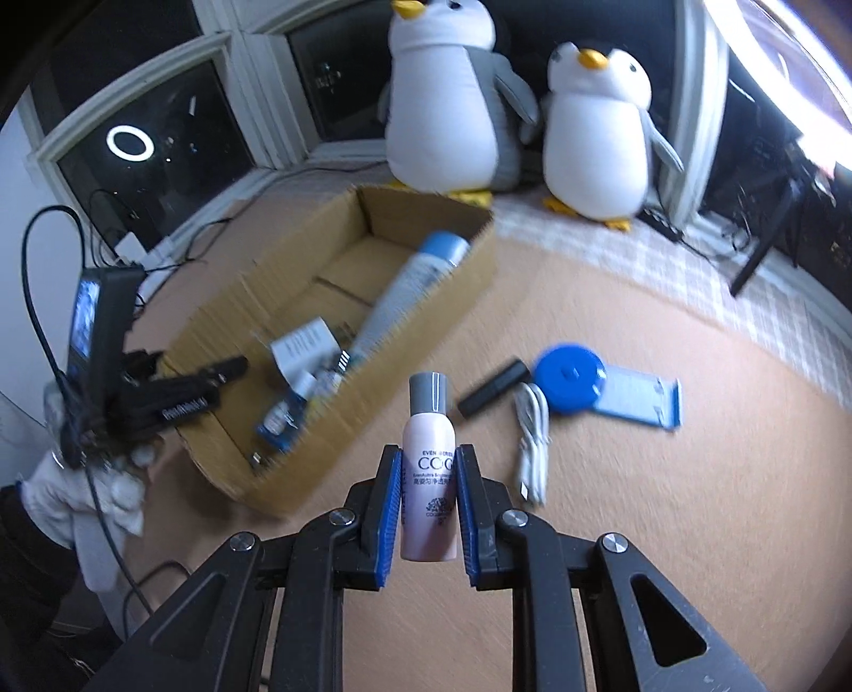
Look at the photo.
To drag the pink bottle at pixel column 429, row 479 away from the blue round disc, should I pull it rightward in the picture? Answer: No
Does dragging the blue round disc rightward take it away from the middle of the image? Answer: Yes
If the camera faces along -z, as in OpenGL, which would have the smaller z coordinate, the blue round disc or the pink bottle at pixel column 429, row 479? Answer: The blue round disc
